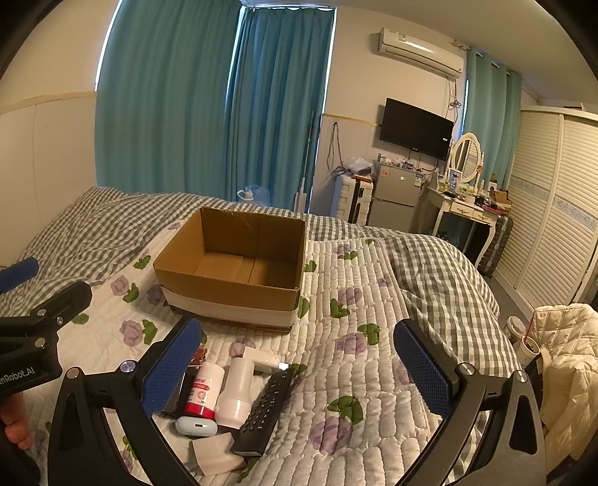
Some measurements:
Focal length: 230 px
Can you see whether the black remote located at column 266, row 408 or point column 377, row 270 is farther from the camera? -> Point column 377, row 270
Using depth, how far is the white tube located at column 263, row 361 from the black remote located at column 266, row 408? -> 7 cm
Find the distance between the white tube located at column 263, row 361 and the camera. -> 29 cm
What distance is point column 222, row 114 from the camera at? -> 187 cm
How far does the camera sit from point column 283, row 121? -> 201 cm
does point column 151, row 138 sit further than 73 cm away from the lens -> Yes
